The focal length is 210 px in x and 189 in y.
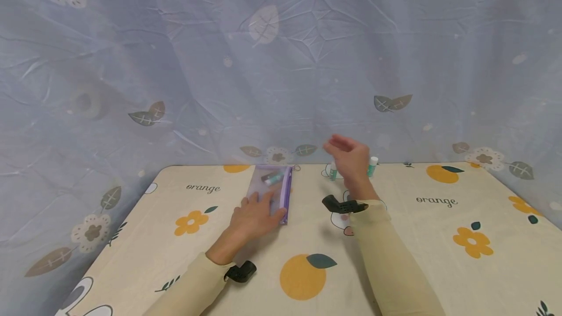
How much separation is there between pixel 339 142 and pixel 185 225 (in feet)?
1.373

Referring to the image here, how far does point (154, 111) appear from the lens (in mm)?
543

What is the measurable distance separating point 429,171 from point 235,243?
621mm

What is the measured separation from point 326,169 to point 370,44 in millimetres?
373

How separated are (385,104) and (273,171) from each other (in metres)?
0.360

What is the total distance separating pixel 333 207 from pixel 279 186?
0.220m

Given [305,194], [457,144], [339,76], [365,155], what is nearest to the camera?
[365,155]

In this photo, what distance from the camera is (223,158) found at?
67.9cm

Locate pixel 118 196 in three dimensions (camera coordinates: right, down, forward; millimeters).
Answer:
(-414, 110, 538)

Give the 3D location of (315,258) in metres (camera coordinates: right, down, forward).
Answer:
(0.070, 0.227, 0.427)

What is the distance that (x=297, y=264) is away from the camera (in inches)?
16.38

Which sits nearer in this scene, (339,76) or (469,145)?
(339,76)

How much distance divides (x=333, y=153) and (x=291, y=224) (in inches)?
8.16

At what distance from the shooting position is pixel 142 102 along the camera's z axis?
515mm

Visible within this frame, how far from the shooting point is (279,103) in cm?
53.5

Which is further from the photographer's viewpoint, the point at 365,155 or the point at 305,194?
the point at 305,194

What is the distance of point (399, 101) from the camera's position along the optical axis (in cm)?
52.4

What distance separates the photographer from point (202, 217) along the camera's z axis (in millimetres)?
519

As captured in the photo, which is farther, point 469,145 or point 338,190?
point 469,145

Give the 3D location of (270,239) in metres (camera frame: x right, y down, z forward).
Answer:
(-0.023, 0.199, 0.464)

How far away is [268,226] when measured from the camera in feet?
1.325

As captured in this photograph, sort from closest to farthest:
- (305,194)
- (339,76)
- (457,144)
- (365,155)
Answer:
(365,155), (339,76), (305,194), (457,144)

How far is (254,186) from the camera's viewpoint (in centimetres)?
58.7
